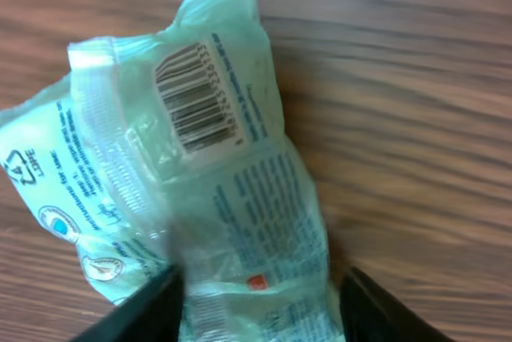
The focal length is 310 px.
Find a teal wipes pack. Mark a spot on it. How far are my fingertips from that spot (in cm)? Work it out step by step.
Where the fingertips would meet: pixel (259, 282), depth ≈ 9.5 cm
Teal wipes pack: pixel (146, 153), depth ≈ 7.8 cm
Forward = object depth - fingertip depth = 7.8 - 9.5 = -1.7 cm
Right of the fingertips ≈ -2.9 cm
Down from the fingertips ≈ -3.9 cm
Total distance = √(forward² + right² + down²) = √((-1.7)² + (-2.9)² + (-3.9)²) = 5.1 cm
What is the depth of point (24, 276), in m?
0.13
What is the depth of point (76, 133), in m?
0.08
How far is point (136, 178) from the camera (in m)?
0.08
